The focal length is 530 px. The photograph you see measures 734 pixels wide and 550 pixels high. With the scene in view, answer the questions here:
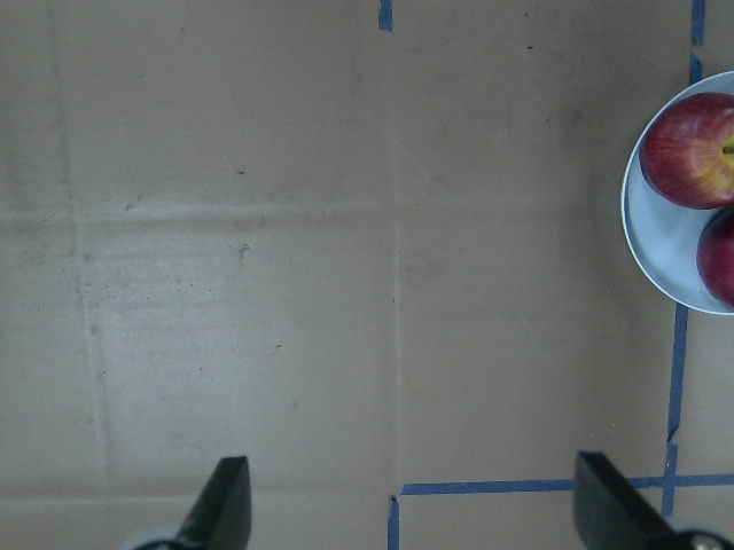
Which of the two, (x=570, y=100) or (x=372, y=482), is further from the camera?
(x=372, y=482)

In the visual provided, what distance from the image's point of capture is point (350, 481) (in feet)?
1.476

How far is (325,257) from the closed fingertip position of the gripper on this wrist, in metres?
0.275

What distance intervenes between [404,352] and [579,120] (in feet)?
0.740

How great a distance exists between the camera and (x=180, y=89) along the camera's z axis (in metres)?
0.401

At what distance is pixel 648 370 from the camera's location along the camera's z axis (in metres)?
0.437

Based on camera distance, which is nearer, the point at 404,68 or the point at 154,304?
the point at 404,68

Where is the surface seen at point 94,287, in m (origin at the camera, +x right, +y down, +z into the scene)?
(-0.218, 0.008, 0.423)

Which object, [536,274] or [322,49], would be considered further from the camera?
[536,274]

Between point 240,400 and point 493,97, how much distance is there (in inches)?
12.31

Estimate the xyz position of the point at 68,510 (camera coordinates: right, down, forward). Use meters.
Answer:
(-0.255, 0.199, 0.450)

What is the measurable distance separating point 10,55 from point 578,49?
426 millimetres

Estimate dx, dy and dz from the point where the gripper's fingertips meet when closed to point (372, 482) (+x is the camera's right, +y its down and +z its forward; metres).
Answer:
(-0.009, 0.117, 0.290)

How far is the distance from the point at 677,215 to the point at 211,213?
1.185ft

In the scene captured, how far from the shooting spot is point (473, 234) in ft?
1.374

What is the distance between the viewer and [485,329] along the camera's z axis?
43.1 centimetres

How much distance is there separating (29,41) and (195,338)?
25.5cm

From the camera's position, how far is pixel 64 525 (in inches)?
17.79

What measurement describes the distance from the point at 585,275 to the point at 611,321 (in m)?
0.044

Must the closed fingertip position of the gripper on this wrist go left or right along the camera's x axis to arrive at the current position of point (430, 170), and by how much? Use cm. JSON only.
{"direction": "right", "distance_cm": 3.6}

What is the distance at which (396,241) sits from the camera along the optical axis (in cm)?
41.9

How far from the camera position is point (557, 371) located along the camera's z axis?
437mm

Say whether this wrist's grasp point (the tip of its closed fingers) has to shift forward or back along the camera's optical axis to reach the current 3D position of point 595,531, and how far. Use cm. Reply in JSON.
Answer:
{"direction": "back", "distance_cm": 2.9}

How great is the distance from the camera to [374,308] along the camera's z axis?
428 mm

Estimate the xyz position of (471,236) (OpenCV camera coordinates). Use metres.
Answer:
(0.081, -0.032, 0.419)
